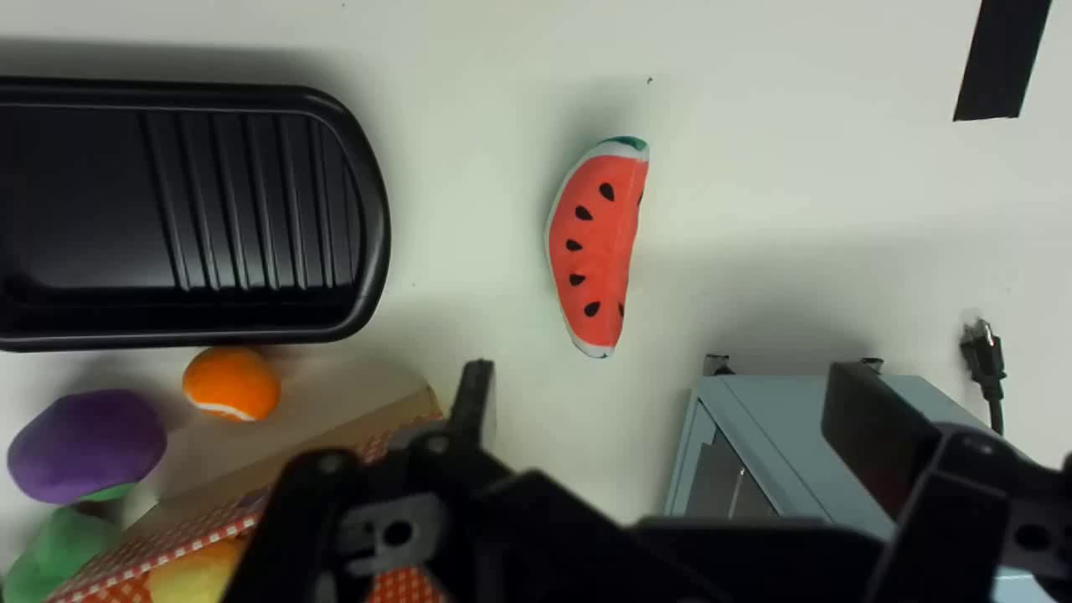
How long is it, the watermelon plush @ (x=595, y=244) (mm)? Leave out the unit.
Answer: 129
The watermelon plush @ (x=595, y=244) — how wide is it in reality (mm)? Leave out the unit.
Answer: 55
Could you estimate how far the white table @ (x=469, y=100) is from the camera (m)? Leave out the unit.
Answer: 0.368
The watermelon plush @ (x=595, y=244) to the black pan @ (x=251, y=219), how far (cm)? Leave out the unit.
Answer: 20.9
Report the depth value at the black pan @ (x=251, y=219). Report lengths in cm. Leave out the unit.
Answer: 37.3
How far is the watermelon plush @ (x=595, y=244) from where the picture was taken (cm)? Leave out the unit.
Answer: 37.3
